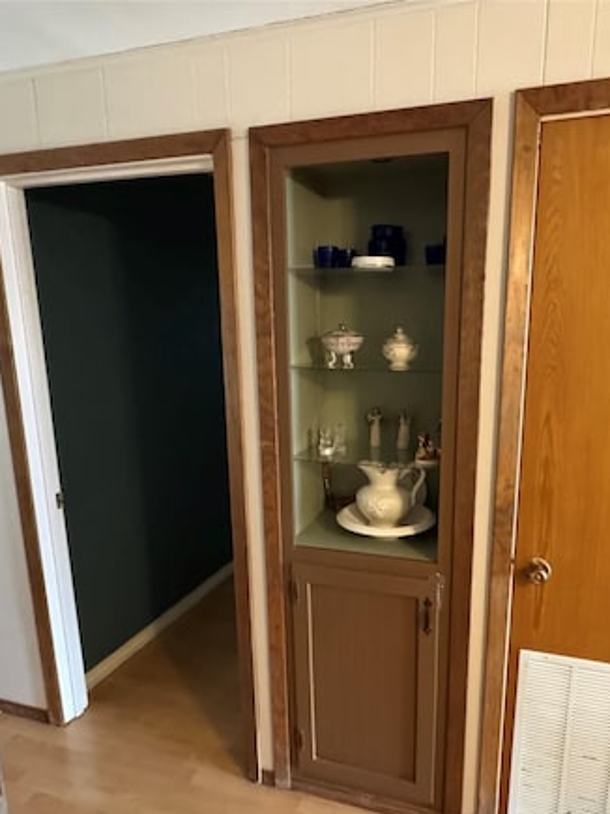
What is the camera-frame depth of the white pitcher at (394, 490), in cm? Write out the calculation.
Opposite edges: (355, 493), (419, 493)
Actual span parallel to the image plane ~ 19.4 cm
Apparent span = 419 - 355 = 64 px
Focal length ~ 600 px
Distance = focal length * actual span / apparent span = 600 * 19.4 / 64 = 181.9 cm
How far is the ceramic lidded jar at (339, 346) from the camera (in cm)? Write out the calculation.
Opposite edges: (319, 340), (364, 340)
Actual span parallel to the image plane ~ 13.4 cm
Apparent span = 364 - 319 = 45 px
Distance = focal length * actual span / apparent span = 600 * 13.4 / 45 = 178.7 cm
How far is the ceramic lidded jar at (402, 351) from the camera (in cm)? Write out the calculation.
Opposite edges: (414, 341), (388, 366)
Actual span parallel to the image plane ~ 10.6 cm
Apparent span = sqrt((414 - 388)**2 + (366 - 341)**2) = 36 px
Distance = focal length * actual span / apparent span = 600 * 10.6 / 36 = 176.7 cm
